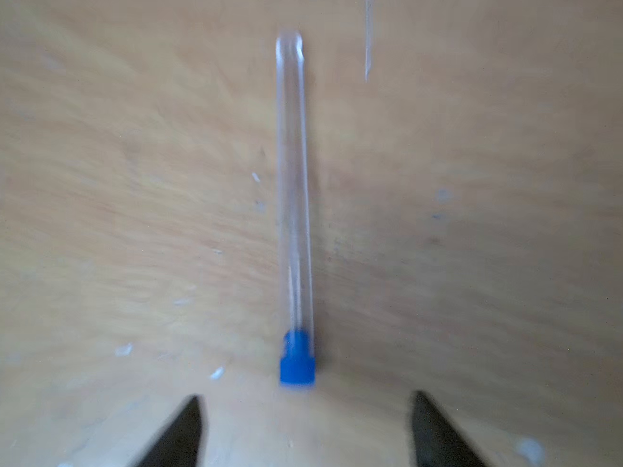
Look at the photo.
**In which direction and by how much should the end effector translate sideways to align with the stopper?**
For the stopper: 2 millimetres left.

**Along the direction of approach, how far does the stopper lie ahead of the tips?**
38 millimetres along the approach axis.

